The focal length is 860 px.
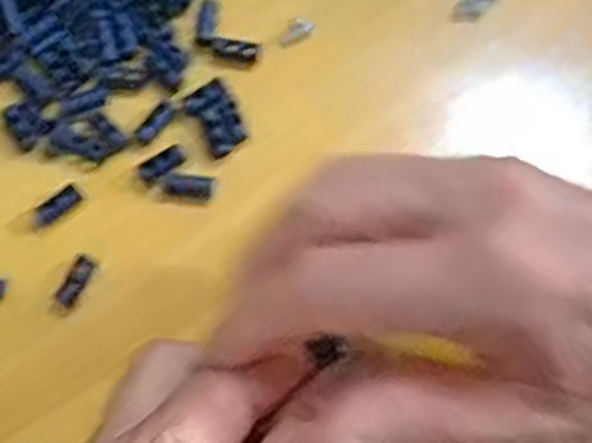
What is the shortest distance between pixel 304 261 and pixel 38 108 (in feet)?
0.484

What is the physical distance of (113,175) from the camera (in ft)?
1.002

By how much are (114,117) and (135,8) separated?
0.047m

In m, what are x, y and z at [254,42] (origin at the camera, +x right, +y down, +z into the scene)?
(-0.016, -0.069, 0.327)

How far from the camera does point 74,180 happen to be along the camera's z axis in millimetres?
304

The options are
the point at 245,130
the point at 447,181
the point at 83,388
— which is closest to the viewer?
the point at 447,181

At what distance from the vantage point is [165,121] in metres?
0.313

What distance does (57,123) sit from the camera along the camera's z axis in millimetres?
311

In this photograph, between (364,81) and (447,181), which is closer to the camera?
(447,181)

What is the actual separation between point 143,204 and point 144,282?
0.092 ft

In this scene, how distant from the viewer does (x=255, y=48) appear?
0.327 meters

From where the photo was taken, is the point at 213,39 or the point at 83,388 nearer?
the point at 83,388

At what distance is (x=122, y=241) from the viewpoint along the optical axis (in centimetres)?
30.1

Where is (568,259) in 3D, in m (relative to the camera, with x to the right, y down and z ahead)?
(0.059, 0.008, 0.199)

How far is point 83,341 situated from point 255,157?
0.090 metres

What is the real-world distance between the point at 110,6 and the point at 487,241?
0.191 metres

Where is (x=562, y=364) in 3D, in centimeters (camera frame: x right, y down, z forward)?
(5.7, 3.1, 19.8)

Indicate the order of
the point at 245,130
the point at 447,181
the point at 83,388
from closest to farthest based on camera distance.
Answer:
the point at 447,181
the point at 83,388
the point at 245,130

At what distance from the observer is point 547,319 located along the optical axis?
196mm

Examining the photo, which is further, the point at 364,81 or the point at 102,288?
the point at 364,81

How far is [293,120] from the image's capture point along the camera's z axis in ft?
1.055

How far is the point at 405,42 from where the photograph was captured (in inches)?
13.34
